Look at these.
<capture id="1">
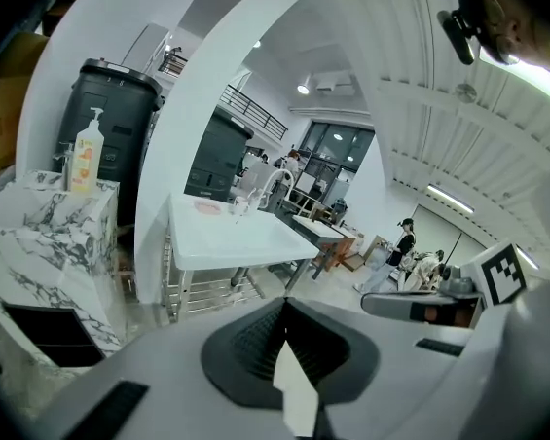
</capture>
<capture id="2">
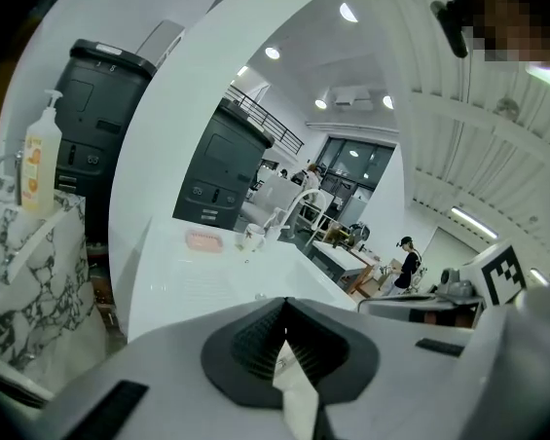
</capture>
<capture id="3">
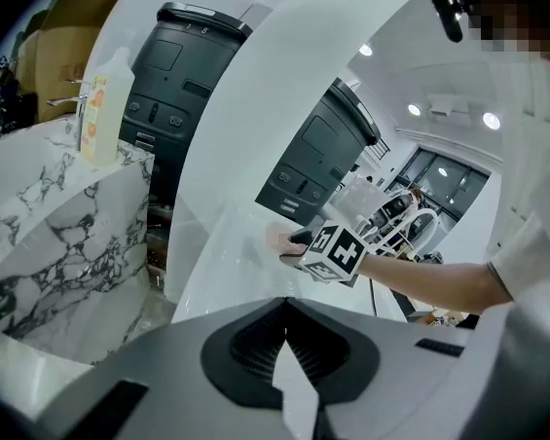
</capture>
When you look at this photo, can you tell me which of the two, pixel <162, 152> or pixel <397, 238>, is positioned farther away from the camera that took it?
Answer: pixel <397, 238>
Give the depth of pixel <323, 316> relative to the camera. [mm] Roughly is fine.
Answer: around 72 mm
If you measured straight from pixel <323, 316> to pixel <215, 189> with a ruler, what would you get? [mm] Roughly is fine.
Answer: around 391 mm
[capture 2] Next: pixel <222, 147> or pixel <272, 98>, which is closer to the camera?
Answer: pixel <222, 147>
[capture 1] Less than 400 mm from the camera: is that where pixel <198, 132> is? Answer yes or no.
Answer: no
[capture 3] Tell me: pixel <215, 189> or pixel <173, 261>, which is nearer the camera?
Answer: pixel <215, 189>
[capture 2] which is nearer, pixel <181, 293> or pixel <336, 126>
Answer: pixel <181, 293>
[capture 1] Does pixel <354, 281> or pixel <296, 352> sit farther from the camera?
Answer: pixel <354, 281>
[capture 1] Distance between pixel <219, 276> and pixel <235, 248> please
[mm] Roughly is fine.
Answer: around 937 mm
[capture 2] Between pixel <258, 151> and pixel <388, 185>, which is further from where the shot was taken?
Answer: pixel <388, 185>
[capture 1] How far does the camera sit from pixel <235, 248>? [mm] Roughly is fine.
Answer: around 484 mm
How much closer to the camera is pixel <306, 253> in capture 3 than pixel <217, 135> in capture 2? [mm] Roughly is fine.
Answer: 429 mm
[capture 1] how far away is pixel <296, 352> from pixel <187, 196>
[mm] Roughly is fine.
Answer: around 784 mm
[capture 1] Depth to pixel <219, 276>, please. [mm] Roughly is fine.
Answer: around 1238 mm
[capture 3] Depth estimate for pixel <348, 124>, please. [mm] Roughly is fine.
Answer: around 585 mm
